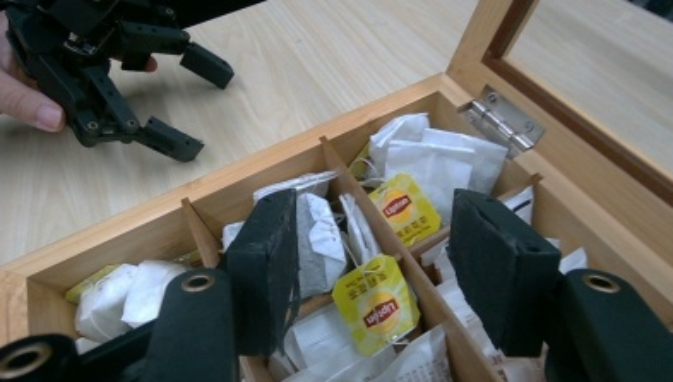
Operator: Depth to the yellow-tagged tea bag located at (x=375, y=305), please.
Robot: roughly 0.139 meters
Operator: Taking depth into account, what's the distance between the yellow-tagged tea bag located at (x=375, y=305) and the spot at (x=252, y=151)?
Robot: roughly 0.179 meters
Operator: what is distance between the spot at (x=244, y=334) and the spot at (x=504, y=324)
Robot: roughly 0.052 meters
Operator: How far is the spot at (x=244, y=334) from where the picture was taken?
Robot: roughly 0.073 meters
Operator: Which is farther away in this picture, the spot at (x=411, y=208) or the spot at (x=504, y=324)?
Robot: the spot at (x=411, y=208)
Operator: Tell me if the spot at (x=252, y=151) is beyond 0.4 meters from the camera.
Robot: no
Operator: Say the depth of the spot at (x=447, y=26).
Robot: roughly 0.357 meters
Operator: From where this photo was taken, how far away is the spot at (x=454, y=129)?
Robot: roughly 0.195 meters
